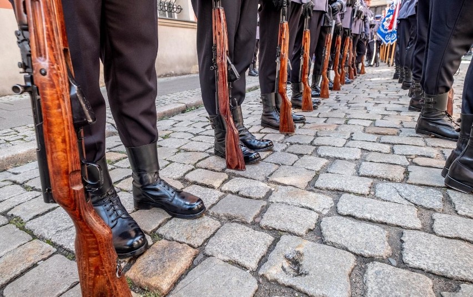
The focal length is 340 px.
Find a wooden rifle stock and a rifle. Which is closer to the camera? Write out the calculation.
Wooden rifle stock: at (283, 76), depth ≈ 209.3 cm
Rifle: at (306, 68), depth ≈ 270.8 cm
Comparison: 209.3 < 270.8
Closer to the camera: wooden rifle stock
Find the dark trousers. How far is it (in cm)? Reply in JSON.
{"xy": [298, 41], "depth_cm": 308.8}
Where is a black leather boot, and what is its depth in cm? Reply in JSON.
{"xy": [116, 215], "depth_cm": 115.5}
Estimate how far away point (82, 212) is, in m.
0.82
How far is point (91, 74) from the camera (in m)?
1.06
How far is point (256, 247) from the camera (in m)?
1.10
